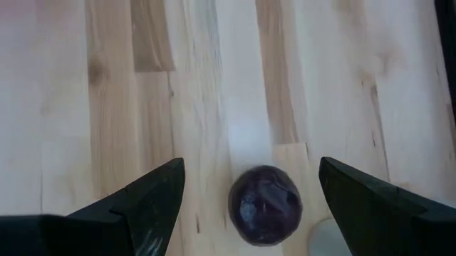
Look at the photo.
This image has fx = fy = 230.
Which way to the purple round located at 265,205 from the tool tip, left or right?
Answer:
The purple round located at 265,205? right.
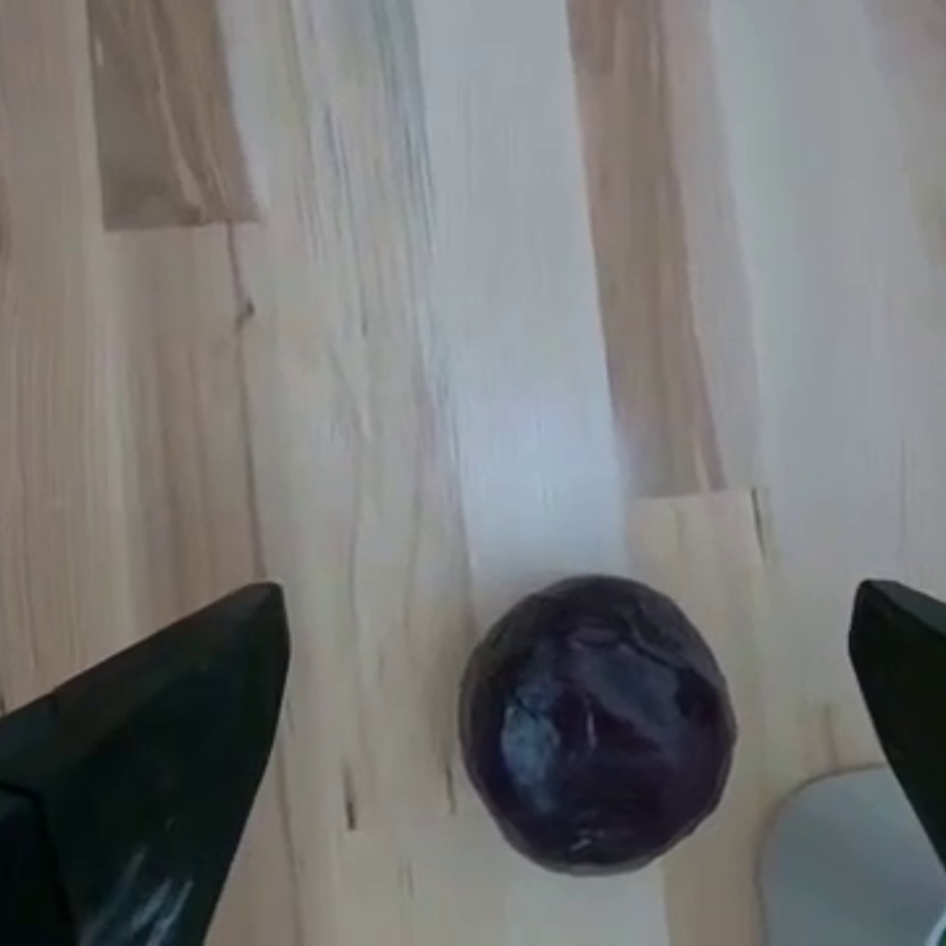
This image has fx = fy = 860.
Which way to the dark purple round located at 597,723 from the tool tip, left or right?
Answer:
The dark purple round located at 597,723? right.
